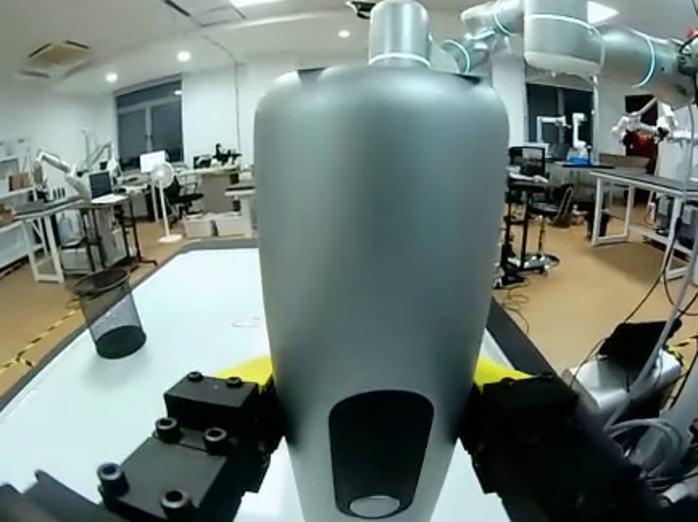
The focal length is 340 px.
Nearer to camera: pixel (647, 292), or pixel (344, 471)? Reply in plain English.
From the camera's viewpoint, the closer of pixel (647, 292) and pixel (344, 471) is pixel (344, 471).
In this picture, how far from the camera is pixel (302, 401)? Reply in plain English.
In this image, the depth of pixel (302, 401) is roughly 0.08 m.
farther from camera: pixel (545, 15) or pixel (236, 26)? Reply in plain English.
Between pixel (545, 15) and pixel (236, 26), the one lying at greater depth is pixel (236, 26).
So how far away from us is pixel (141, 168) in this picture? Reply in plain English.
The distance between the lens and pixel (141, 168) is 5.25 m.
